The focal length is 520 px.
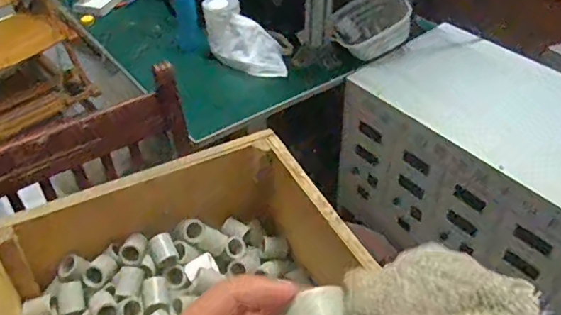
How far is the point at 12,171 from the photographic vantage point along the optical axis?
0.786m

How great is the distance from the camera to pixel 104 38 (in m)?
1.391

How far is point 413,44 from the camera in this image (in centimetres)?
114.8

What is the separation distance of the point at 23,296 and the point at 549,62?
1056 mm

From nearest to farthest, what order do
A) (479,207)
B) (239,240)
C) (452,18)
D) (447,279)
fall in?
1. (447,279)
2. (239,240)
3. (479,207)
4. (452,18)

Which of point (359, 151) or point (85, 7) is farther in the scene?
point (85, 7)

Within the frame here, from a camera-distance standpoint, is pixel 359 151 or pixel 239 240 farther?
pixel 359 151

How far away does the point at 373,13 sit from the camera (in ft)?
3.854

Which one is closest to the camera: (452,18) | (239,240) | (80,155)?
(239,240)

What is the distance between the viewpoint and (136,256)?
2.296 ft

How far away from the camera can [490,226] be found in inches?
39.79

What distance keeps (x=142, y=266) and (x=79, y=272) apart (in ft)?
0.263

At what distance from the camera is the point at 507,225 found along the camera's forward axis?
38.30 inches

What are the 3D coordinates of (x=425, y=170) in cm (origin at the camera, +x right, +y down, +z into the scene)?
(29.2, 2.5, 107.4)

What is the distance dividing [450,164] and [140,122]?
592 millimetres

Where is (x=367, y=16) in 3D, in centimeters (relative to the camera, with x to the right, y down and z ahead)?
(19.9, -32.6, 118.4)

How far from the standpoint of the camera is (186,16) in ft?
3.792

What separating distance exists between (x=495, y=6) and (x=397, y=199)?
453mm

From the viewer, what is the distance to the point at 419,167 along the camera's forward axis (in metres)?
1.080

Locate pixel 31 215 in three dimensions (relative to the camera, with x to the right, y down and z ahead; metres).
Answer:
(-0.314, 0.073, 0.641)

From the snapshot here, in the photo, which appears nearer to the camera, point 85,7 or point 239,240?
point 239,240

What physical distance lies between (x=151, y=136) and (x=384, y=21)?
607 mm

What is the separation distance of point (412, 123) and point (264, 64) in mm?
341
